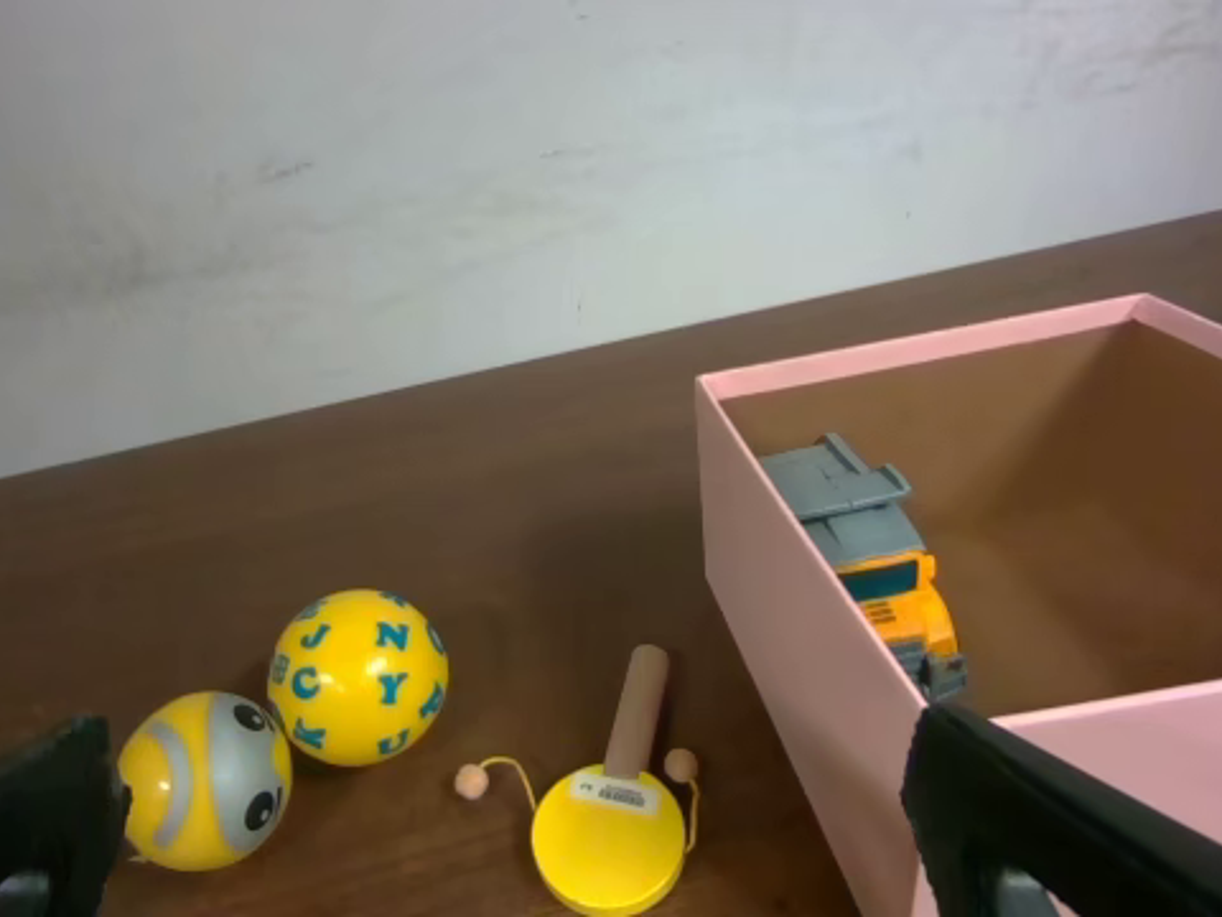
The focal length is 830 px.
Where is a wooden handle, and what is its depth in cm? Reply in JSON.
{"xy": [647, 671], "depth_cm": 31.4}
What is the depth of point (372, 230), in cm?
56.1
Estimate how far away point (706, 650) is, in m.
0.34
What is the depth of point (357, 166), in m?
0.54
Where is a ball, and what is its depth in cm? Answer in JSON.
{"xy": [357, 663], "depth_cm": 28.1}
